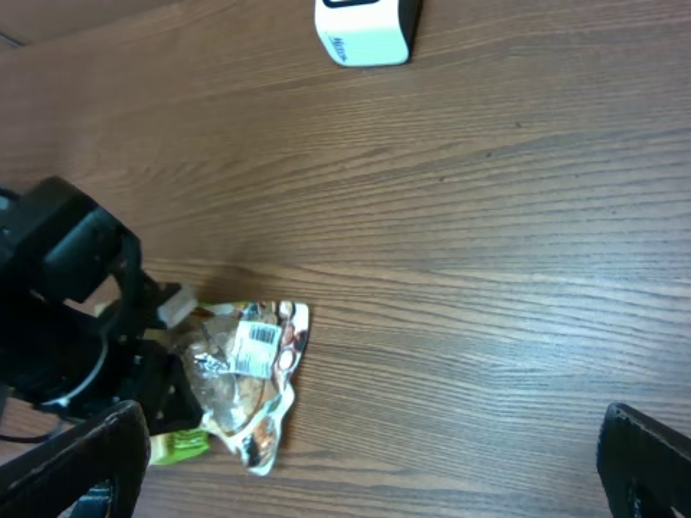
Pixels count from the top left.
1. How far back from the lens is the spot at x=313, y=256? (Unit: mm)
461 mm
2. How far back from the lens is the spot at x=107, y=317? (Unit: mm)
372 mm
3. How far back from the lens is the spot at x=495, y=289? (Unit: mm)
373 mm
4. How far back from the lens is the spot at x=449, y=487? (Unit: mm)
354 mm
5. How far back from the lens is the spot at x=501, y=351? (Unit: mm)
359 mm
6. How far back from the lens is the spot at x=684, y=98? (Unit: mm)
340 mm
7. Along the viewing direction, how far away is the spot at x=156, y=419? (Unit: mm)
375 mm
